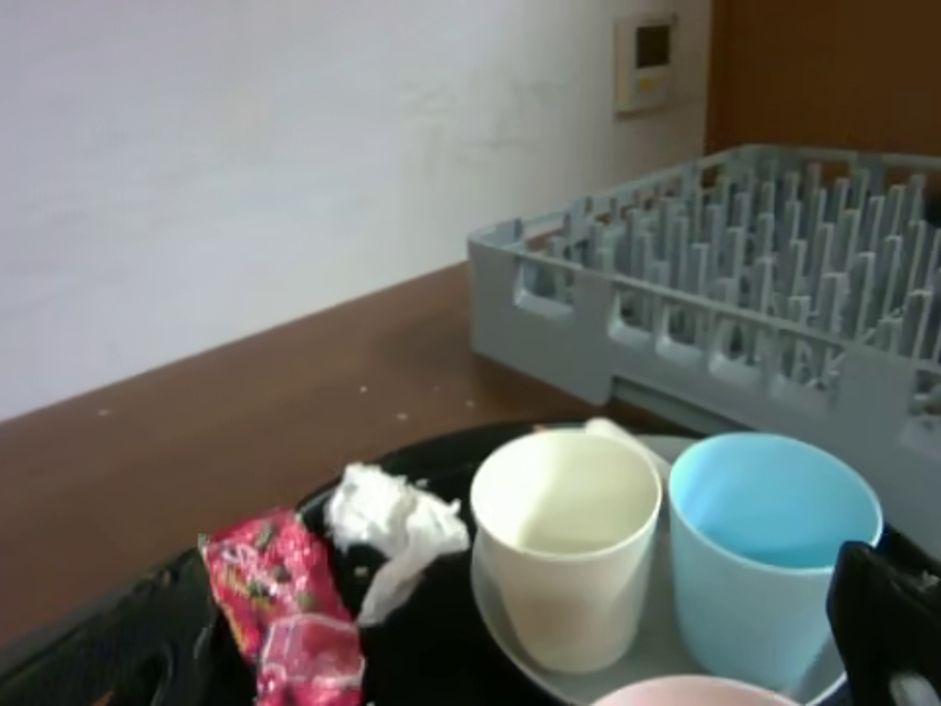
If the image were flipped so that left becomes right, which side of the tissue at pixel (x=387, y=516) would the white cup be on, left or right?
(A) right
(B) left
(B)
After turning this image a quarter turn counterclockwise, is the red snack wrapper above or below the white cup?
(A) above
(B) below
(B)
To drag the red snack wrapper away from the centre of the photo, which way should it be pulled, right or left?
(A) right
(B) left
(B)
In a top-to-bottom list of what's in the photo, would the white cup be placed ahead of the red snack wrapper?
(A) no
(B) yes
(B)
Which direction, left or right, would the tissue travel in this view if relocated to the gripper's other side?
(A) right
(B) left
(A)
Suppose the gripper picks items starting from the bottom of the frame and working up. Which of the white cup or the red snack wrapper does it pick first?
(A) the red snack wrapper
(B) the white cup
(A)
